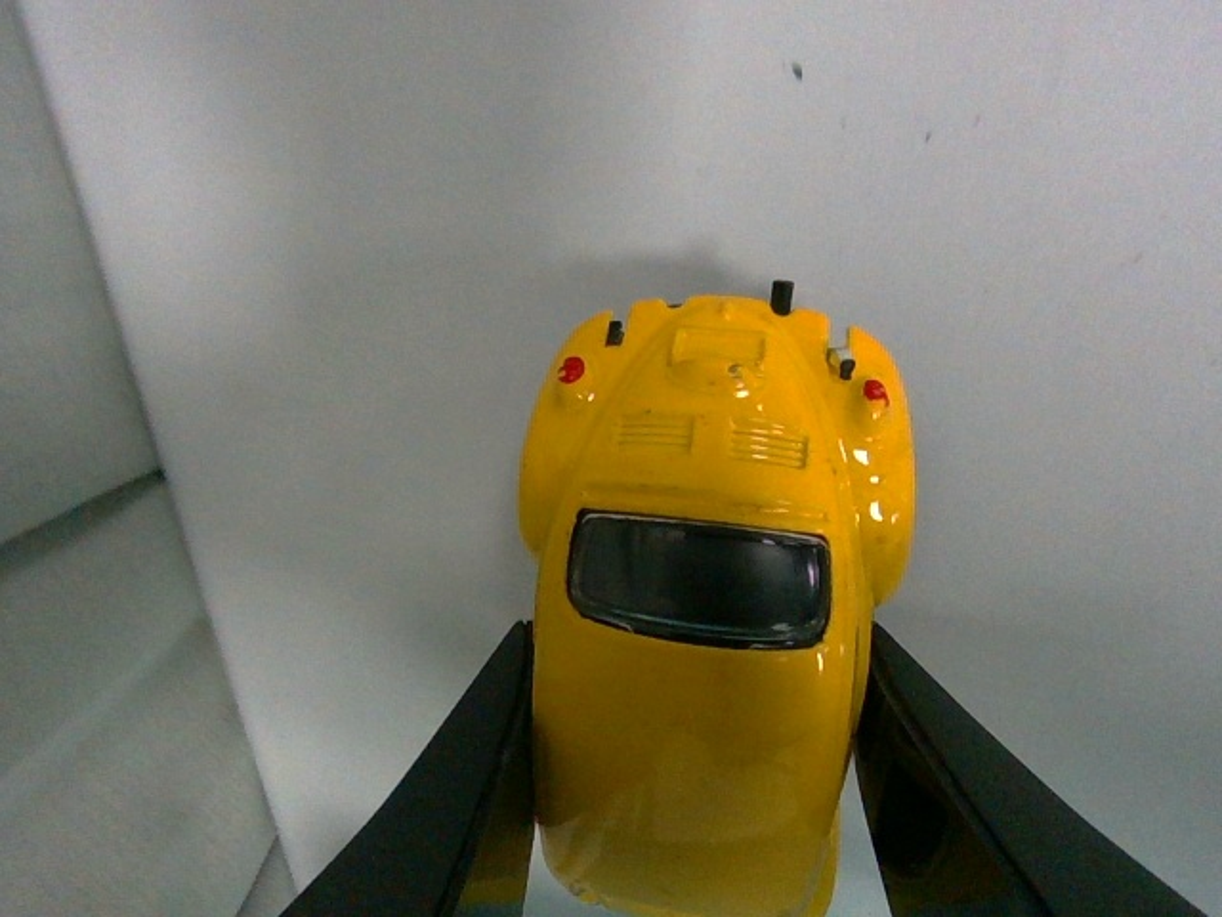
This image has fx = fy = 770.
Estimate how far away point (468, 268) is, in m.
0.12
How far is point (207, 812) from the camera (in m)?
0.18
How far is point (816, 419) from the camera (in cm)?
8.0
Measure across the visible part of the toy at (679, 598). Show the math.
Actual size ≈ 3.8 cm
Edge pixels: (537, 598), (883, 598)
Size in the image = 883 - 537 = 346 px
